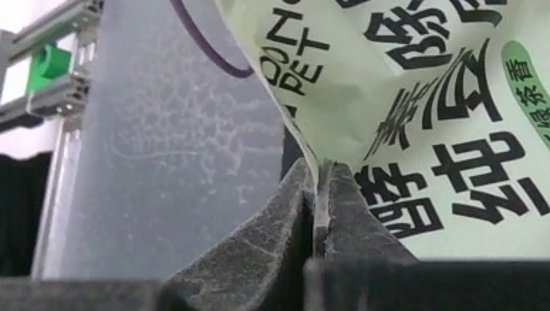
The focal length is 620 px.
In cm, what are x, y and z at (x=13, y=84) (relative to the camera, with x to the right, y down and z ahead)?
(-39.8, -11.2, 99.3)

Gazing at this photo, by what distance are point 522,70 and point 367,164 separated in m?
0.058

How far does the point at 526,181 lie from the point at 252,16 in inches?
3.33

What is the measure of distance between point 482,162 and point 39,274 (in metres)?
0.732

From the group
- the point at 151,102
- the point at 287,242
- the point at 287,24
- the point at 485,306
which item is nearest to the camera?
the point at 485,306

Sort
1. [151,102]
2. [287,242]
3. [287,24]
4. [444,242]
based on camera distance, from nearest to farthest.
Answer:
1. [287,242]
2. [287,24]
3. [444,242]
4. [151,102]

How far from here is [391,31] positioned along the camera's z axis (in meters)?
0.149

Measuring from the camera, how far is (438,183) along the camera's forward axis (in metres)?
0.155

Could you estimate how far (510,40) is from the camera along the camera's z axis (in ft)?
0.572

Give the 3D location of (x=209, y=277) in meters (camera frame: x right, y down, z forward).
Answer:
(-0.008, 0.015, 0.081)

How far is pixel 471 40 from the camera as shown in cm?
15.9

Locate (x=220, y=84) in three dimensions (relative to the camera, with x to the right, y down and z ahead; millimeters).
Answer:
(-47, -65, 568)

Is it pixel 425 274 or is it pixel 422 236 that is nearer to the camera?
pixel 425 274

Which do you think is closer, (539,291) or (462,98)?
(539,291)

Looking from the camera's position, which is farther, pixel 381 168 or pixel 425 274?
pixel 381 168

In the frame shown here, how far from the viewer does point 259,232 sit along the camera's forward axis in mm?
99

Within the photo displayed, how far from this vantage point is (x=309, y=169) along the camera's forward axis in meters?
0.137

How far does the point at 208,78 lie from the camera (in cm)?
58.7

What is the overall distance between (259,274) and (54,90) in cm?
79.7

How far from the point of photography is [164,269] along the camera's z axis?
0.580 metres

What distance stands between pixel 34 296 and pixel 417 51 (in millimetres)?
124

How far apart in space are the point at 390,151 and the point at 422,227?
0.021m

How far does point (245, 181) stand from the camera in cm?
51.4
